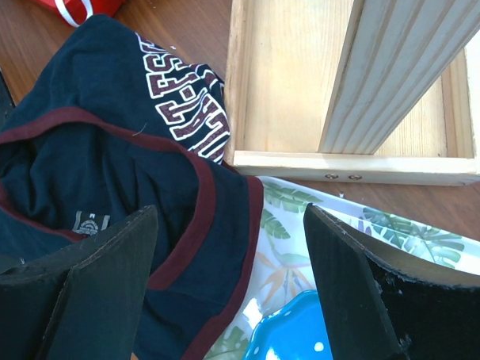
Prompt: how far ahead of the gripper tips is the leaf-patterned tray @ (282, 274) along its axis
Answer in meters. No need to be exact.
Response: Approx. 0.04m.

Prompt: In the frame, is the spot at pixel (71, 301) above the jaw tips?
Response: No.

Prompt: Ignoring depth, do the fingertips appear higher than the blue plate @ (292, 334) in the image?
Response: Yes.

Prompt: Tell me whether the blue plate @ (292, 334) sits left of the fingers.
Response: No.

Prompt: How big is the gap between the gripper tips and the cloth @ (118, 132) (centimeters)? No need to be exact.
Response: Approx. 18cm.

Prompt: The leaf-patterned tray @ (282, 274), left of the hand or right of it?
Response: Right.

